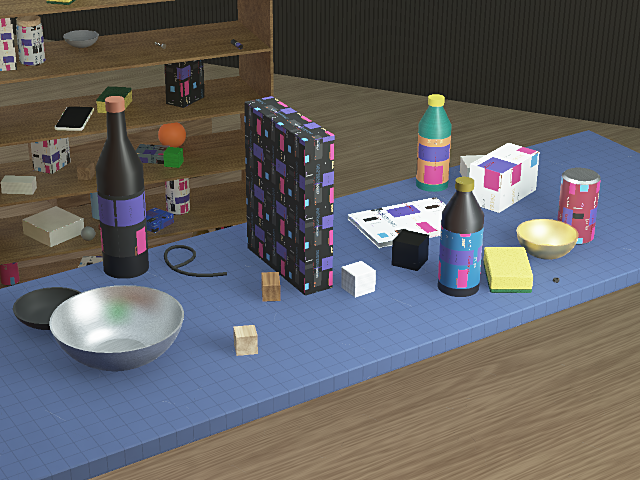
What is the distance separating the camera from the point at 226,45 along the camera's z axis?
3510 millimetres

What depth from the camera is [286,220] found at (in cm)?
207.0

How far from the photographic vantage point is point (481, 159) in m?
2.376

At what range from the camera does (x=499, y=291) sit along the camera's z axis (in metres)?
2.088

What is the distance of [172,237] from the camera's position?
3.984 meters

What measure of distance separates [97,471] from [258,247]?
601mm

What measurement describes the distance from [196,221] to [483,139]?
1436mm

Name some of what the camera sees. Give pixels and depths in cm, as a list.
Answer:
- bowl (41,305): 202.8 cm
- cube (358,279): 206.0 cm

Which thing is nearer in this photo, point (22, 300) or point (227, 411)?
point (227, 411)

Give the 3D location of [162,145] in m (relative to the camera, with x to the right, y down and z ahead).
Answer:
(-0.451, -0.270, 3.677)

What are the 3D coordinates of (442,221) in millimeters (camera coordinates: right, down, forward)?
(195, -29, 2043)

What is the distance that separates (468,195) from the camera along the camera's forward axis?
201.8 cm

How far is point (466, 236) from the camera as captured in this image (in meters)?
2.027

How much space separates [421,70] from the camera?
506.7 cm

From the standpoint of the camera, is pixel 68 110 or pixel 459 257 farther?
pixel 68 110

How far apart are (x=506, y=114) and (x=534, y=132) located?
0.652 feet

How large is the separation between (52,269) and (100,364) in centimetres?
201.5

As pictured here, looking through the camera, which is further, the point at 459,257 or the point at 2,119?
the point at 2,119
